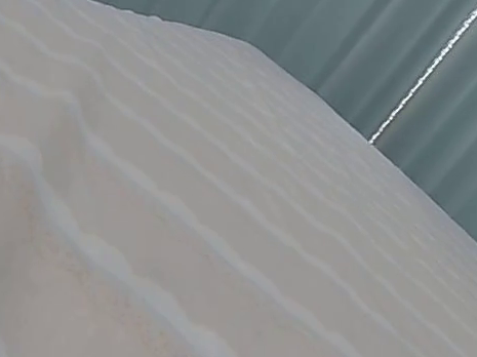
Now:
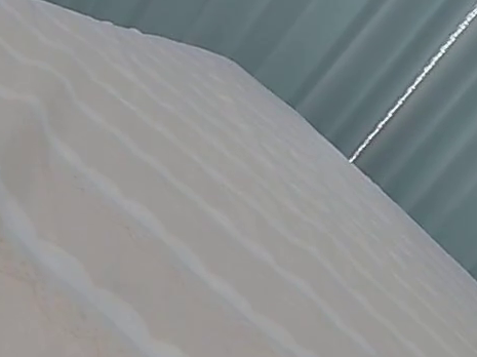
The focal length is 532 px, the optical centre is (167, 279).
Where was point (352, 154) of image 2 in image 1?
[372, 138]
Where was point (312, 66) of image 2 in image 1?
[332, 50]
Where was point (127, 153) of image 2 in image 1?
[157, 144]
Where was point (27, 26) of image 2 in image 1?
[53, 20]
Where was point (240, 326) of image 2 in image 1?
[271, 311]
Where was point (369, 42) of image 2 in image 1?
[388, 25]
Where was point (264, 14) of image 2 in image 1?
out of view
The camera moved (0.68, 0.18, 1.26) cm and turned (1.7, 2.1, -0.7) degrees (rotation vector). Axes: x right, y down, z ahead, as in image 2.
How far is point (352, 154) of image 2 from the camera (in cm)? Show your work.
In image 1: (372, 138)
Lens distortion: too large to triangulate
Depth: about 126.2 cm
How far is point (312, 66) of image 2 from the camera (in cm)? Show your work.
In image 1: (332, 50)
Lens distortion: too large to triangulate
Depth: about 124.9 cm
